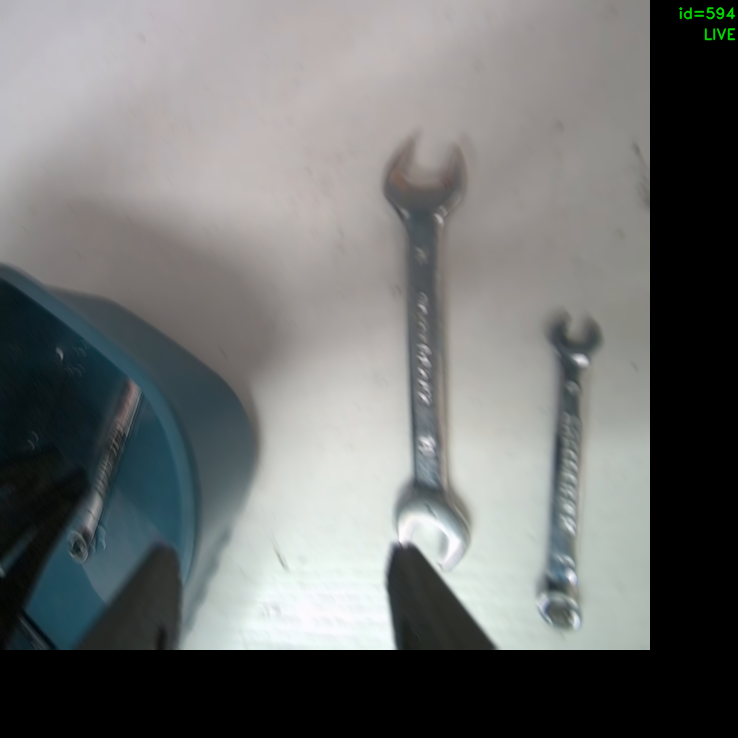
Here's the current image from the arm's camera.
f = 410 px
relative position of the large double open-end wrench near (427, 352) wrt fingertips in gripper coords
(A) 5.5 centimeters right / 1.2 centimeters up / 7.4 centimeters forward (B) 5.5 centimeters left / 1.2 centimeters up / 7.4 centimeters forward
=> (A)
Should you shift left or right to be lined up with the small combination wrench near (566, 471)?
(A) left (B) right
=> (B)
